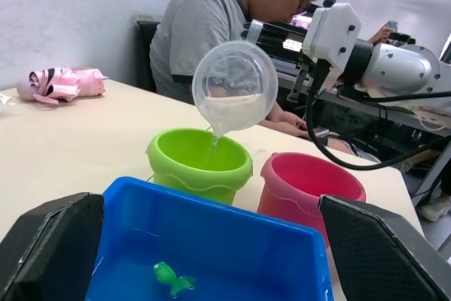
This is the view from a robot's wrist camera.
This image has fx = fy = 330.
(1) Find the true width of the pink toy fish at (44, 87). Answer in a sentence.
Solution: The real width of the pink toy fish at (44, 87) is roughly 6.1 centimetres.
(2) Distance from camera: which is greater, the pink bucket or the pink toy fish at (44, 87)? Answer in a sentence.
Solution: Checking the pink bucket against the pink toy fish at (44, 87), the farther from the camera turns out to be the pink toy fish.
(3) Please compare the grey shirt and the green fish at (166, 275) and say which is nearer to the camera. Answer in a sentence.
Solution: Looking at the grey shirt and the green fish at (166, 275), what sits nearer the lens is the green fish.
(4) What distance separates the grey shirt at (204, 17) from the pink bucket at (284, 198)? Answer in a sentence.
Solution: The 3D distance between the grey shirt at (204, 17) and the pink bucket at (284, 198) comes to 68.7 centimetres.
